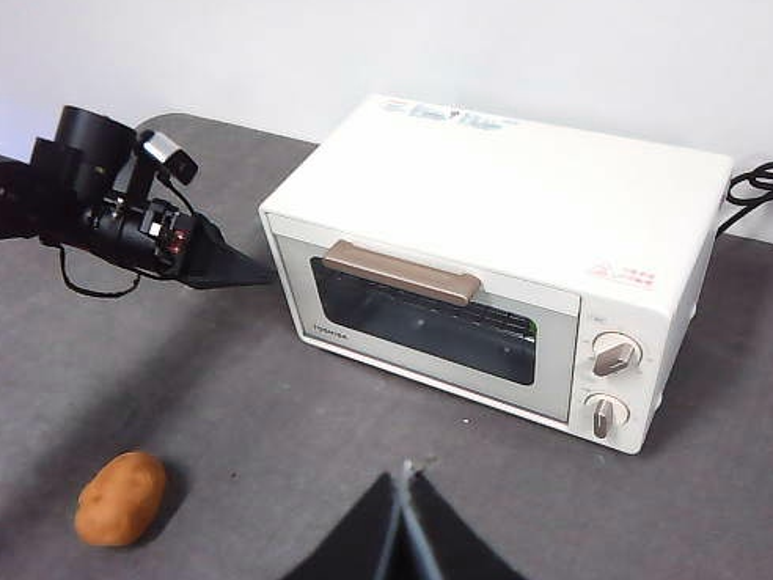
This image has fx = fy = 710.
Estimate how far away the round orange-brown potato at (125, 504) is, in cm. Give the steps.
Actual span ≈ 6.5 cm
Edge pixels: (94, 476), (149, 526)
Span in the image = sqrt((149 - 94)^2 + (526 - 476)^2) = 74 px
Distance = focal length * actual span / span in the image = 710 * 6.5 / 74 = 62.4 cm
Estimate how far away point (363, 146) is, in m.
0.678
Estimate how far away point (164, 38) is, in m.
1.067
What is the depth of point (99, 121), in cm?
59.2
